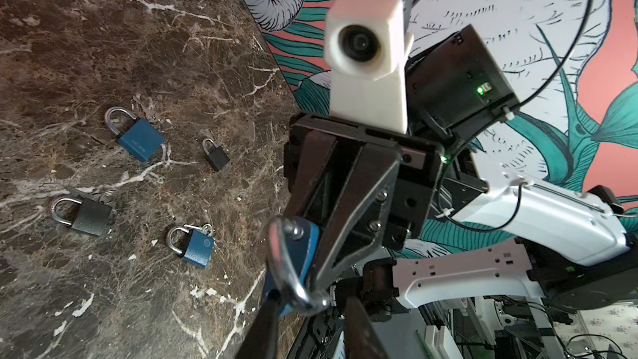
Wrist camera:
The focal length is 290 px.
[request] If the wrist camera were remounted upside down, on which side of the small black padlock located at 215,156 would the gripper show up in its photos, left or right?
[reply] left
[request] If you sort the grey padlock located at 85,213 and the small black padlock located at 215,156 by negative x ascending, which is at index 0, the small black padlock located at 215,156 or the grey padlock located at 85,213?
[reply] the small black padlock
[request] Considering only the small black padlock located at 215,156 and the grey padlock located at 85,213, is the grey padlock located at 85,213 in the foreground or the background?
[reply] the foreground
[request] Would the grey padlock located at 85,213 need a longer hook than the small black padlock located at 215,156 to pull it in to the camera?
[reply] no
